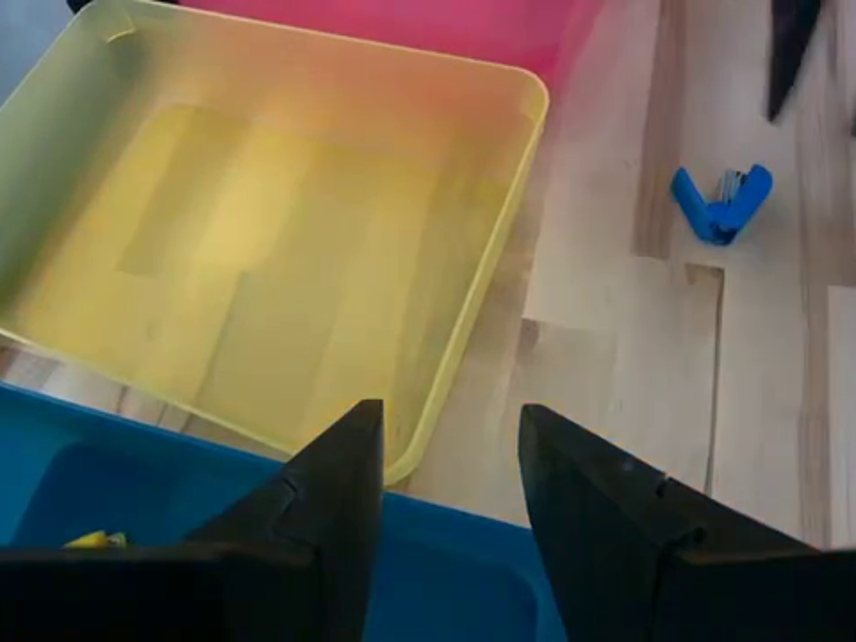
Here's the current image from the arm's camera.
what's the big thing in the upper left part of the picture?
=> an empty yellow bin
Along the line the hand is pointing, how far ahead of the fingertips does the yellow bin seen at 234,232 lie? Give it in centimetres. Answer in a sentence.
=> Looking down the gripper's axis, the fingertips are behind the yellow bin seen at 234,232 by 21.4 cm.
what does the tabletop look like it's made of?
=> wood
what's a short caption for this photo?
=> robot gripper above colourful bins on a table
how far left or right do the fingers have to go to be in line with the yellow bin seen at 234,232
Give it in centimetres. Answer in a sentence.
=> The lateral move that lines the hand up with the yellow bin seen at 234,232 is 10.0 cm to the left.
